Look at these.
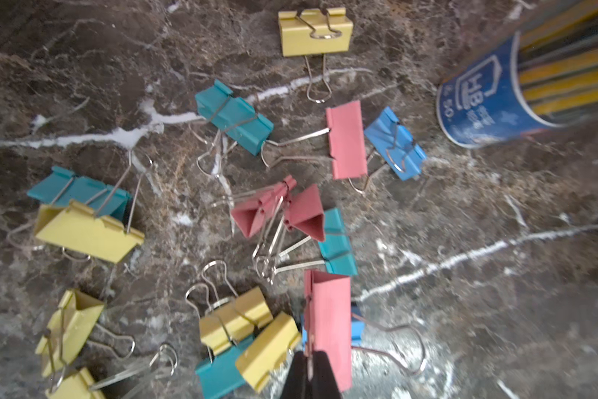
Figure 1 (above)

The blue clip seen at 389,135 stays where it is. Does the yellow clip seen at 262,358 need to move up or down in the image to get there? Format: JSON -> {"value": "up"}
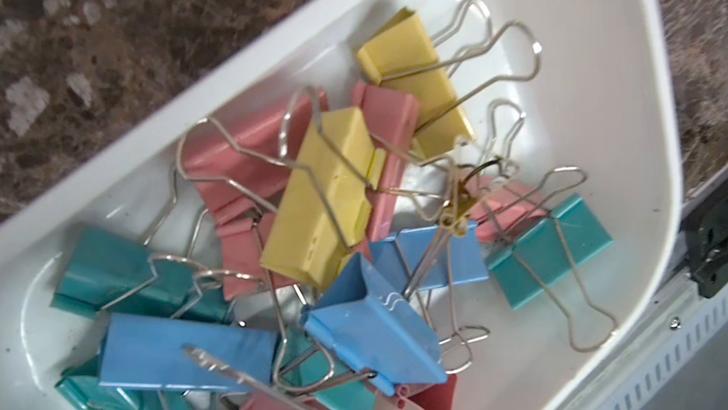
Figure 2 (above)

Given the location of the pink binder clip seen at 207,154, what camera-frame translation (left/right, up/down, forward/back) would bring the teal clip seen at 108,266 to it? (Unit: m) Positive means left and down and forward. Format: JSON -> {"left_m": -0.031, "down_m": -0.032, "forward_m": -0.002}
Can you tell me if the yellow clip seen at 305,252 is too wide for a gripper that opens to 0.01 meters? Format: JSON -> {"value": true}
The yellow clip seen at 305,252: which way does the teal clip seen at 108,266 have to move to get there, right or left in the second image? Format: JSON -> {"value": "right"}
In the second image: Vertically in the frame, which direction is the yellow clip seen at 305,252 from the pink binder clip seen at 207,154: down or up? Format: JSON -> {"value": "down"}
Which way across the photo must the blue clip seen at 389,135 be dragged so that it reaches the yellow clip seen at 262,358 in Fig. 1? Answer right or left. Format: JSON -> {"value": "left"}
